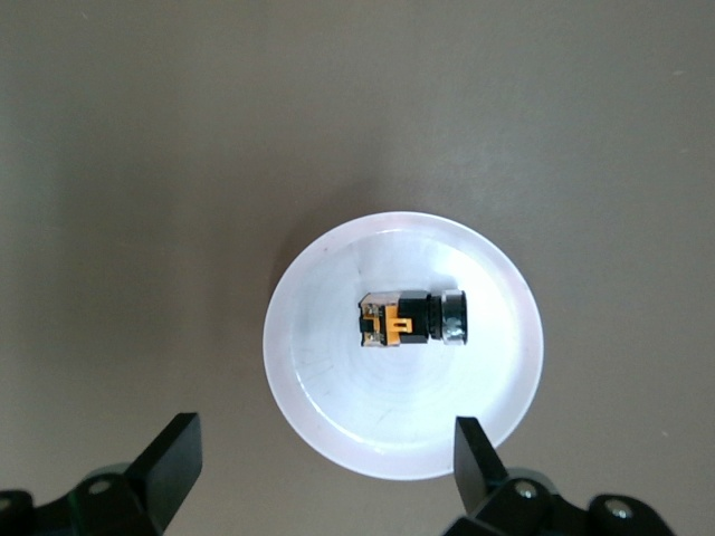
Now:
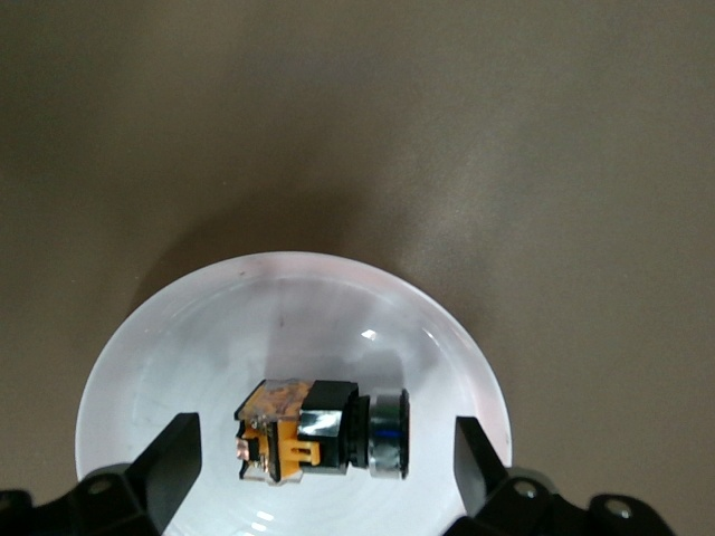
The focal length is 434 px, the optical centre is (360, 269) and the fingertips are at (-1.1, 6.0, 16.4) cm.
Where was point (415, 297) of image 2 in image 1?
[445, 225]
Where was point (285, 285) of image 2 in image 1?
[354, 247]
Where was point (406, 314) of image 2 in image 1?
[443, 239]
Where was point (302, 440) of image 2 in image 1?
[400, 318]
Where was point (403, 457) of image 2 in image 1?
[464, 328]
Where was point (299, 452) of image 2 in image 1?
[399, 326]
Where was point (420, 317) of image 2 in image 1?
[453, 237]
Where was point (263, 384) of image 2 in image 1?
[368, 294]
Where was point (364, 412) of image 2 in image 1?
[438, 305]
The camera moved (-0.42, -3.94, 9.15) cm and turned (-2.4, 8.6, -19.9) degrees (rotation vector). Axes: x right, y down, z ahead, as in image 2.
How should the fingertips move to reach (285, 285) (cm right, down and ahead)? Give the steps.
Same point in image 1: (354, 247)
Lens distortion: small
Without the rotation = (354, 247) rotated by (2.4, -8.6, 19.9) degrees = (301, 217)
Shift in y = 217 - 285 = -68 px
Pixels from centre = 217 - 269 = -52 px
Depth = (focal length * move down - pixels from centre * move ahead) / shift = (434 * (-3.94) - (-52) * 9.15) / (-68) = (-1709.96 - (-475.8)) / (-68) = -1234.16 / (-68) = 18.1 cm
Right of the camera = (x - centre x) * depth / focal length = (285 - 360) * 18.1 / 434 = -3.1 cm
Down from the camera = (y - centre y) * depth / focal length = (285 - 269) * 18.1 / 434 = 0.7 cm
From the fingertips = (right, down, depth) - fingertips = (-3.1, 0.7, 18.1) - (-1.1, 6.0, 16.4) = (-2.0, -5.3, 1.7) cm
Between the fingers? no
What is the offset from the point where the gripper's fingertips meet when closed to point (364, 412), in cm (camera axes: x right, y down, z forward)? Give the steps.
Same point in image 1: (438, 305)
Lens distortion: small
Without the rotation = (438, 305) rotated by (2.4, -8.6, 19.9) degrees = (360, 300)
Shift in y = 300 - 412 = -112 px
Pixels from centre = 300 - 269 = 31 px
Depth = (focal length * move down - pixels from centre * move ahead) / shift = (434 * (-3.94) - 31 * 9.15) / (-112) = (-1709.96 - 283.65) / (-112) = -1993.61 / (-112) = 17.8 cm
Right of the camera = (x - centre x) * depth / focal length = (364 - 360) * 17.8 / 434 = 0.2 cm
Down from the camera = (y - centre y) * depth / focal length = (412 - 269) * 17.8 / 434 = 5.9 cm
From the fingertips = (right, down, depth) - fingertips = (0.2, 5.9, 17.8) - (-1.1, 6.0, 16.4) = (1.3, -0.1, 1.4) cm
Between the fingers? maybe
